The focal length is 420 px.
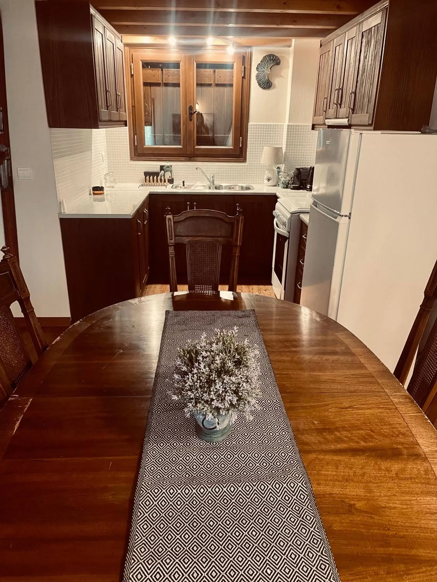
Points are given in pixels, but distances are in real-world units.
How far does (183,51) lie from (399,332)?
3654 mm

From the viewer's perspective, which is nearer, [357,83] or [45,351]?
[45,351]

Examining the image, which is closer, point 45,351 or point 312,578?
point 312,578

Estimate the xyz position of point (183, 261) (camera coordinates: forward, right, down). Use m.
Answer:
(4.49, -0.37, -0.31)

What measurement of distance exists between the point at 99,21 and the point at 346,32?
1771mm

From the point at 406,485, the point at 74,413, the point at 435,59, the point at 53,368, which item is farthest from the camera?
the point at 435,59

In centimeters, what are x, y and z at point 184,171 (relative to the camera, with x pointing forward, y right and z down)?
(485, -39, -137)

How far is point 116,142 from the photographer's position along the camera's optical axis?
15.5 feet

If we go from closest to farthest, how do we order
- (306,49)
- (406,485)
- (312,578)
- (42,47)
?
(312,578), (406,485), (42,47), (306,49)

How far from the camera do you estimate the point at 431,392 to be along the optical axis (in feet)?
4.42

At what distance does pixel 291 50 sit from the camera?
14.5 ft

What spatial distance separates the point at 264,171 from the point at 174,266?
3072mm

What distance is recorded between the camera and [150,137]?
15.6 ft

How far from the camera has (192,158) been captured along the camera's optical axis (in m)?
4.81

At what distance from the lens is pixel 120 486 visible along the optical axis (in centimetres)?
92

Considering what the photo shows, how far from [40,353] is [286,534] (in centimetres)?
111

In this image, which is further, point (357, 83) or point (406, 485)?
point (357, 83)

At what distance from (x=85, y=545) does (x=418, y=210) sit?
2.22 meters

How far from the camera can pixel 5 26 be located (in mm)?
2848

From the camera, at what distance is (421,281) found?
8.07 ft

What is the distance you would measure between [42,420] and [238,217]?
4.31 feet

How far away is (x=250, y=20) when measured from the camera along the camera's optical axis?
11.3ft

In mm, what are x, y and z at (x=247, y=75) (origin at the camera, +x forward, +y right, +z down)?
(4578, 311, -2323)
